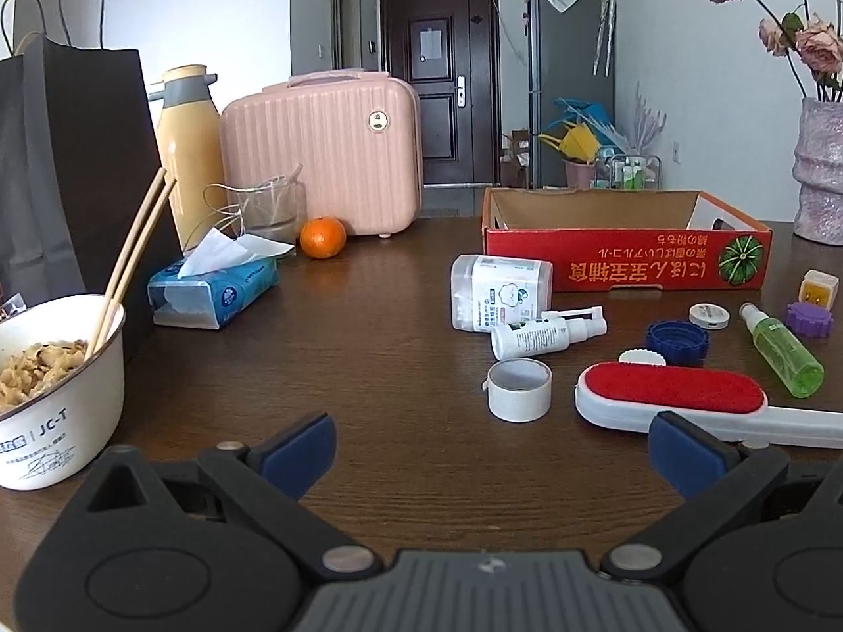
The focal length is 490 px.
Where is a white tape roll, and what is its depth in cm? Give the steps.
Location: (519, 390)
Opposite edges: (486, 391), (552, 391)
Size in pixels = 552 - 486 = 66 px
Physical size ≈ 4.4 cm
Depth = focal length * physical size / size in pixels = 490 * 4.4 / 66 = 32.7 cm
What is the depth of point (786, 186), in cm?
115.0
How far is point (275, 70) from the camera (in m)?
2.504
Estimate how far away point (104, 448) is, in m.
0.268
